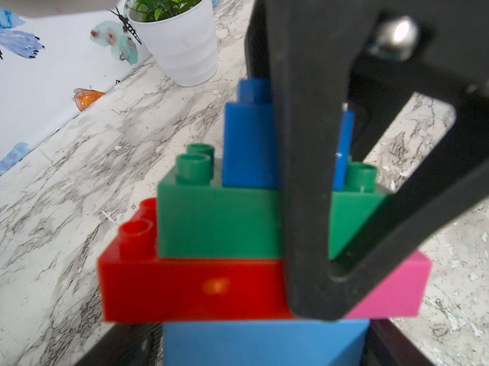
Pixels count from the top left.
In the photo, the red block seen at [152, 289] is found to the left of the gripper.
